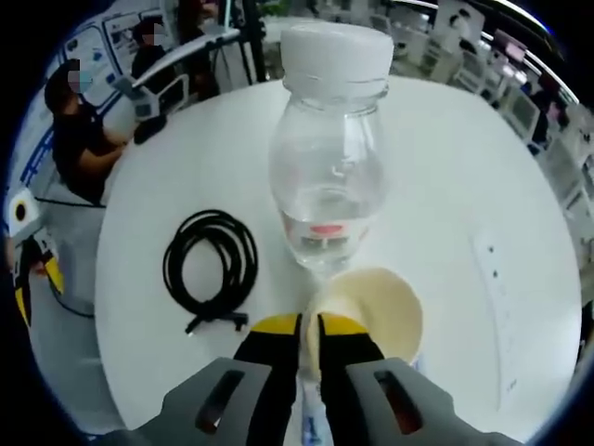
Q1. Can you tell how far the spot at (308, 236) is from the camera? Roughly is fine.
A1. 10 centimeters

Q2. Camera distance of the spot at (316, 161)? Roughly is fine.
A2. 6 centimeters

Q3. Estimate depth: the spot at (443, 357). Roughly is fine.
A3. 13 centimeters

